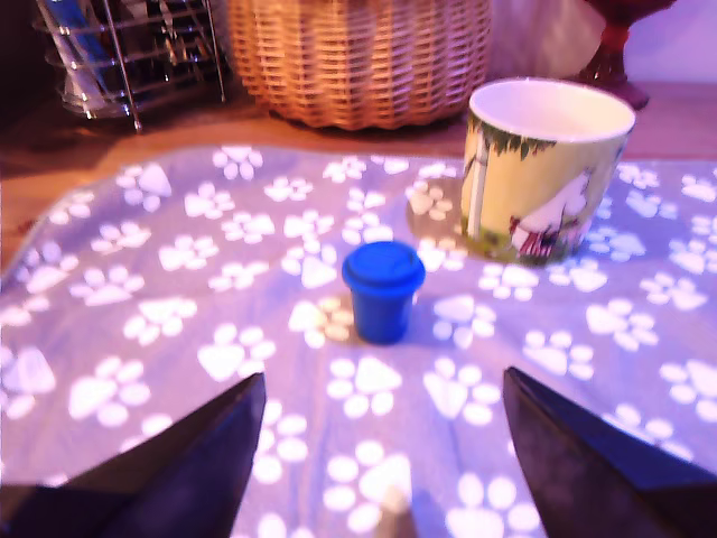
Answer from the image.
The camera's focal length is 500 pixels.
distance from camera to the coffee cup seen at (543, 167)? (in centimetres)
Depth: 24.1 centimetres.
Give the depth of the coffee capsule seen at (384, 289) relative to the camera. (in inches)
8.2 inches from the camera.
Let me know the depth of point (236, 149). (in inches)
Maybe 14.0 inches.
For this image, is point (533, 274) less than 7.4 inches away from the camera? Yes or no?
No
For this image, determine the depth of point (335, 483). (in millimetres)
Looks like 179 millimetres.
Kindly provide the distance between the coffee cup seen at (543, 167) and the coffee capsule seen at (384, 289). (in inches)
Approximately 4.0 inches.
